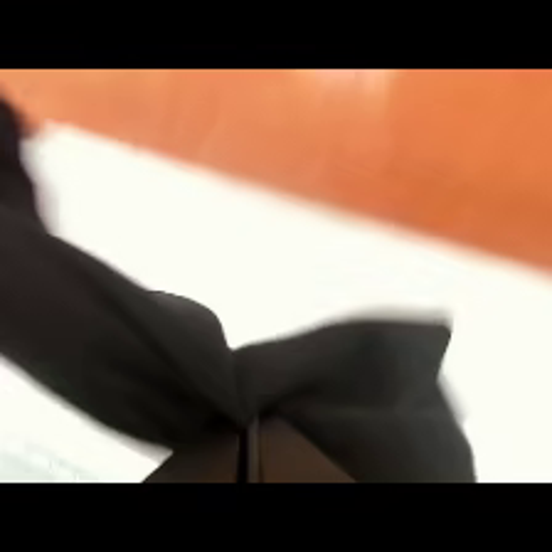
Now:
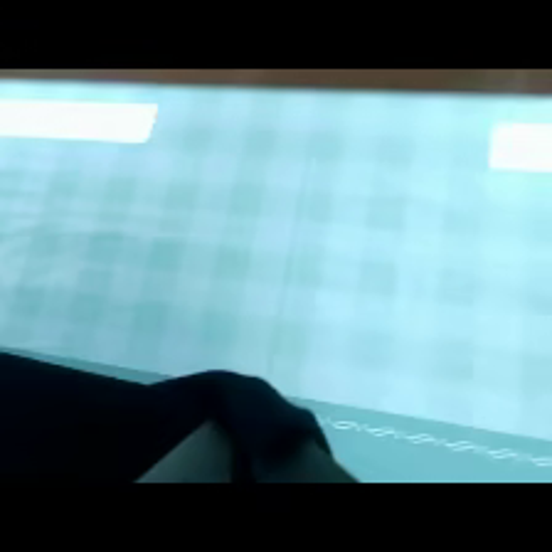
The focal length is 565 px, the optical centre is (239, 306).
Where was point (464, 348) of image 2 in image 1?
out of view
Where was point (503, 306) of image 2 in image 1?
out of view
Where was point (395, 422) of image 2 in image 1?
out of view
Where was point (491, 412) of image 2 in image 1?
out of view
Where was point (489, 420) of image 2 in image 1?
out of view
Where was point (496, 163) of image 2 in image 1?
out of view
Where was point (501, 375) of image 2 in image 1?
out of view
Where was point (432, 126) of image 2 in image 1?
out of view
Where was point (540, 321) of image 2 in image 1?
out of view
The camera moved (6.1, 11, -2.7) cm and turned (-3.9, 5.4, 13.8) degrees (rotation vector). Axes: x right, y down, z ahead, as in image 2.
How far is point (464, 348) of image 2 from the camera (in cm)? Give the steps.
Same point in image 1: out of view, so can't triangulate
Depth by eye ≈ 55.9 cm
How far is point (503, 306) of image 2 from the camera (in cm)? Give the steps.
Same point in image 1: out of view, so can't triangulate
Depth by eye ≈ 56.5 cm
